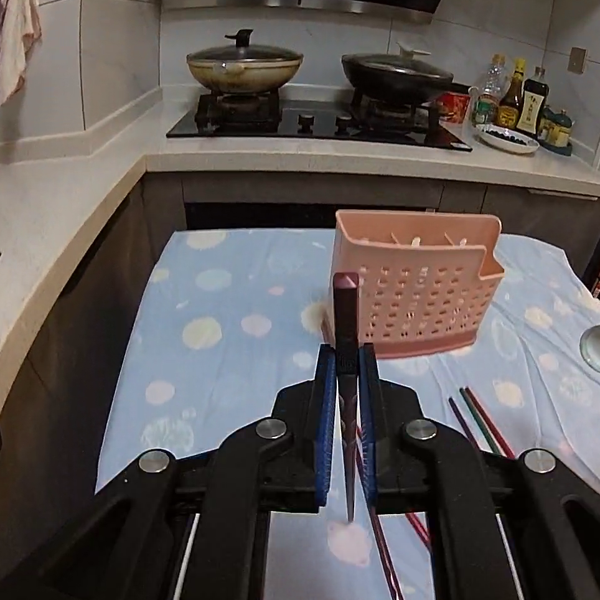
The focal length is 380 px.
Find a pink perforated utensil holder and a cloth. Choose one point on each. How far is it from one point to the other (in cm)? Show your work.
Pink perforated utensil holder: at (430, 273), depth: about 35.1 cm
Cloth: at (233, 307), depth: about 43.9 cm
Difference across the image: about 21.7 cm
Depth difference = 43.9 - 35.1 = 8.8 cm
Straight-line distance = sqrt(difference across the image^2 + depth difference^2) = sqrt(21.7^2 + 8.8^2) = 23.4 cm
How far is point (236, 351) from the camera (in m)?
0.38
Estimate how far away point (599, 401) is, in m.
0.37
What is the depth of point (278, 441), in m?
0.07
